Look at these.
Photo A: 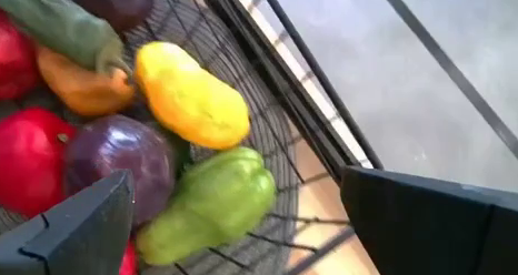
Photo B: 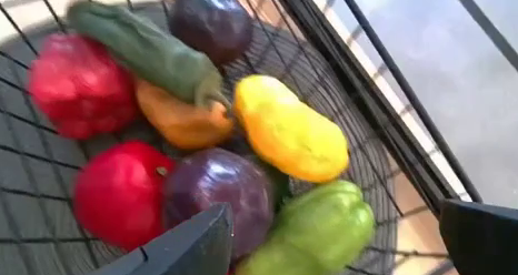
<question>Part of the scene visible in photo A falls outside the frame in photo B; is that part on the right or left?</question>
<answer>right</answer>
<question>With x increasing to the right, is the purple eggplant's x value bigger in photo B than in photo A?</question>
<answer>yes</answer>
